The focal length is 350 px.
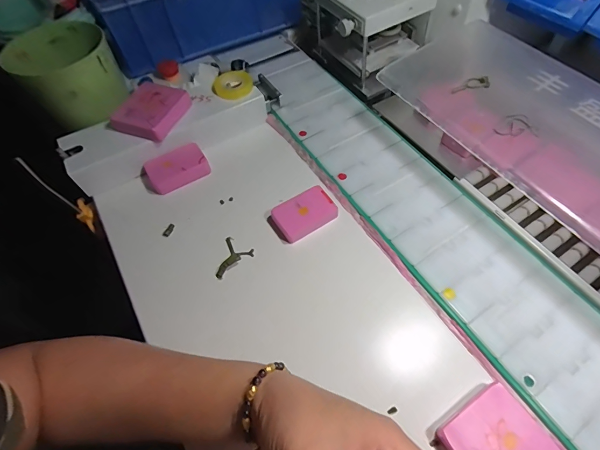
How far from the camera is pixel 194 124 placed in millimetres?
468

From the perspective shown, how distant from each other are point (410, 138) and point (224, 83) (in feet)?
0.88

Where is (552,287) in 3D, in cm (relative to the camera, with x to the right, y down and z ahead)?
(25.6, 6.3, 33.8)

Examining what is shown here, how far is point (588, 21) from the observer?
1.169 feet

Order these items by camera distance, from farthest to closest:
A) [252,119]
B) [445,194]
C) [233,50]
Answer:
[233,50] > [252,119] > [445,194]

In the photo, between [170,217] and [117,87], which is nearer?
[170,217]

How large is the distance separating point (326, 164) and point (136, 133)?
0.804ft

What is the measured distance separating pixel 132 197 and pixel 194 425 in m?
0.31

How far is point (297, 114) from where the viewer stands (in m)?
0.52

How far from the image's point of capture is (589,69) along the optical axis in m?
0.53

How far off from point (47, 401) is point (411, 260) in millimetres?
329

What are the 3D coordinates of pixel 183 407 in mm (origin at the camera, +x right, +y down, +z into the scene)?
(-82, 129, 258)

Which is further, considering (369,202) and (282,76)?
(282,76)

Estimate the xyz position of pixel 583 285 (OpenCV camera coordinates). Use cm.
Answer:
(29.2, 6.2, 34.0)

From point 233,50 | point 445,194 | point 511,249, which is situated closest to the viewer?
point 511,249

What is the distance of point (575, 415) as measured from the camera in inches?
10.94

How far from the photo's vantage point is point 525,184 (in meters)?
0.30

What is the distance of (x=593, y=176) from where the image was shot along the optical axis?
33.8cm

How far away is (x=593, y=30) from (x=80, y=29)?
61.0 centimetres

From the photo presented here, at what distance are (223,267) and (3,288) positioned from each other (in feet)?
3.43

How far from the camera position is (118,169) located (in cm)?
46.3

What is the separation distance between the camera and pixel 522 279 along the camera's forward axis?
0.34 m

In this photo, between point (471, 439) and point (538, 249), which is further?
point (538, 249)
